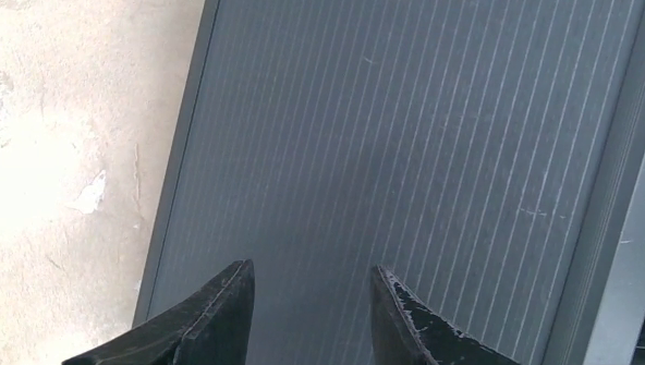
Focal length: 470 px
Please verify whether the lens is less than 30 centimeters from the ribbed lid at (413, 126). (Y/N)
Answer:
Y.
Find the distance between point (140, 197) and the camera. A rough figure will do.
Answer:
Approximately 32 centimeters.
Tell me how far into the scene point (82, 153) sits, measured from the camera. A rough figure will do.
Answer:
Approximately 30 centimeters.
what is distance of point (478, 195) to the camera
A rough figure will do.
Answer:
Approximately 17 centimeters.
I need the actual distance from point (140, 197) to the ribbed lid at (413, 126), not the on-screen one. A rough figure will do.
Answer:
Approximately 21 centimeters.
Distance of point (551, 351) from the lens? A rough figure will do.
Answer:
Approximately 14 centimeters.
